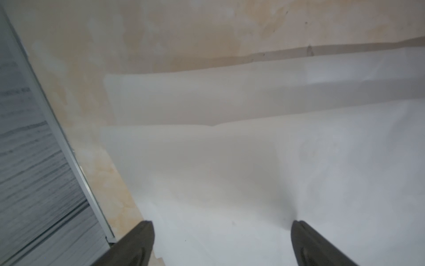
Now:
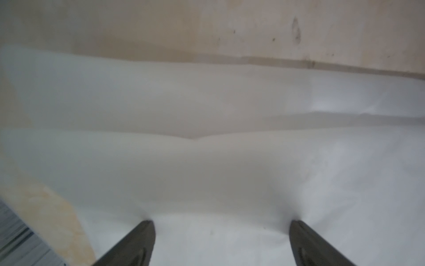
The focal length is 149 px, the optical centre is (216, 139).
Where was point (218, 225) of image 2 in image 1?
[241, 204]
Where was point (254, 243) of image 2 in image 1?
[271, 224]
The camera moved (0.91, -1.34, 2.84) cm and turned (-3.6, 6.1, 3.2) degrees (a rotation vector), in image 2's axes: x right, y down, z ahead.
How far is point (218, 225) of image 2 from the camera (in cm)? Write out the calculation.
Match in image 1: (241, 204)
Lens distortion: small, but non-square pixels can throw off triangulation
Depth by eye ≈ 10.4 cm
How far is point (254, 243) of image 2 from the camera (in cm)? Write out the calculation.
Match in image 1: (271, 224)
Lens distortion: small, but non-square pixels can throw off triangulation
Depth by eye ≈ 10.9 cm
